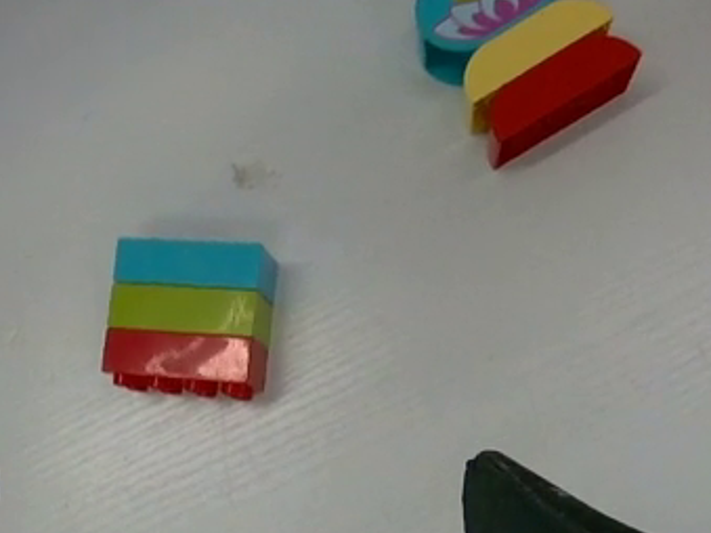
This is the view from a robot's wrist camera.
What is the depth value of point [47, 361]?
approximately 14.4 inches
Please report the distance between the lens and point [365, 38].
approximately 15.4 inches
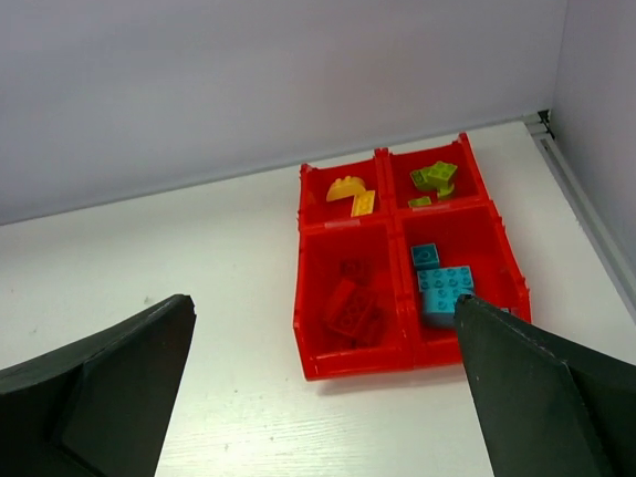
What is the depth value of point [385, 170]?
approximately 23.5 inches
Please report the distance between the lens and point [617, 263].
approximately 20.3 inches
